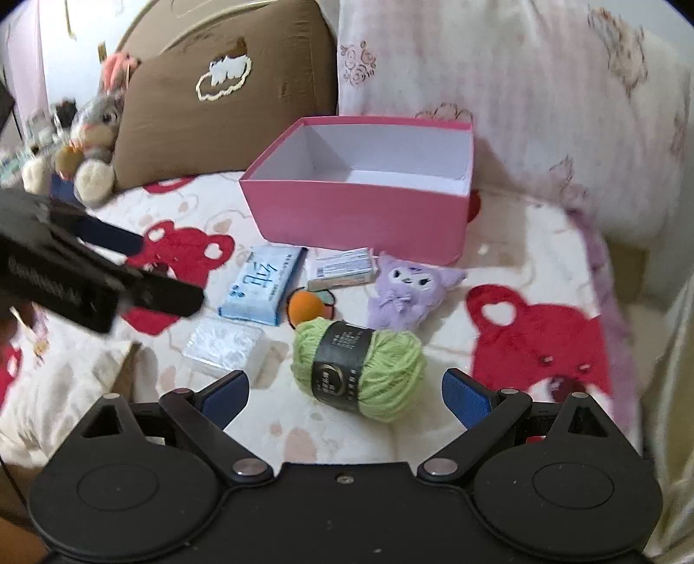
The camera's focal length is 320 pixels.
Where along the depth axis is point 188,163, counting from the camera? (Unit: centimeters) Roughly is fine.
Approximately 61 cm.
Tell me: point 602,418 or point 258,189, which is nearer the camera?
Point 602,418 is the nearer one.
How much depth separates point 304,294 from point 104,105? (Unit: centimeters) Roughly is fine.
Just about 24 cm.
How far is point 331,264 away from point 392,233? (Unit: centimeters) Roughly is fine.
Roughly 8 cm in a straight line.
